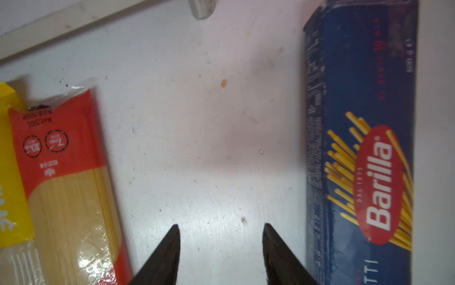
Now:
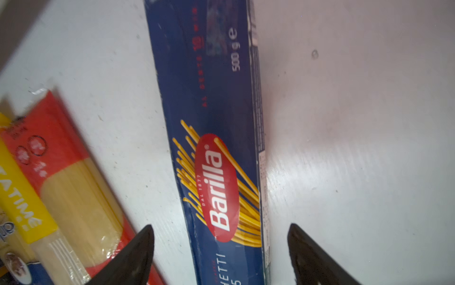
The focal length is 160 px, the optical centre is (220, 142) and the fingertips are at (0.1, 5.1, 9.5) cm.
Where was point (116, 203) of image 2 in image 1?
[118, 222]
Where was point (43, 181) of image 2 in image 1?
[44, 180]
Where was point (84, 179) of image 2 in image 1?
[95, 188]
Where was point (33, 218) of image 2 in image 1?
[4, 220]
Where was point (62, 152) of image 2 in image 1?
[82, 154]
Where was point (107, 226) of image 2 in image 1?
[102, 247]
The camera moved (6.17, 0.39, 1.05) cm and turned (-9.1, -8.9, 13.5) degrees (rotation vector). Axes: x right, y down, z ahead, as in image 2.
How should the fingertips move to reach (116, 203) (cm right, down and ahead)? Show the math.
In image 1: (118, 222)
Lens distortion: small
Without the rotation = (118, 222) rotated by (9.1, 8.9, -13.5) degrees = (171, 204)
Disparity in x = 171 - 116 = 55 px
Pixels from centre = 171 - 220 = -49 px
Depth = (focal length * move right - pixels from centre * move ahead) / disparity = (160 * 6.17 - (-49) * 1.05) / 55 = (987.2 - (-51.45)) / 55 = 1038.65 / 55 = 18.9 cm
Right of the camera ~ -12.3 cm
Down from the camera ~ 6.8 cm
From the fingertips = (right, down, depth) - fingertips = (-12.3, 6.8, 18.9) - (0.1, 5.1, 9.5) = (-12.4, 1.7, 9.4) cm
If I closed now, would that point be between the fingertips? no
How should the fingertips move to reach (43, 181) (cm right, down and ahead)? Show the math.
In image 1: (44, 180)
Lens distortion: small
Without the rotation = (44, 180) rotated by (9.1, 8.9, -13.5) degrees = (104, 181)
Disparity in x = 104 - 43 = 61 px
Pixels from centre = 104 - 220 = -116 px
Depth = (focal length * move right - pixels from centre * move ahead) / disparity = (160 * 6.17 - (-116) * 1.05) / 61 = (987.2 - (-121.8)) / 61 = 1109 / 61 = 18.2 cm
Right of the camera ~ -20.3 cm
Down from the camera ~ 4.2 cm
From the fingertips = (right, down, depth) - fingertips = (-20.3, 4.2, 18.2) - (0.1, 5.1, 9.5) = (-20.4, -0.9, 8.7) cm
If I closed now, would that point be between the fingertips? no
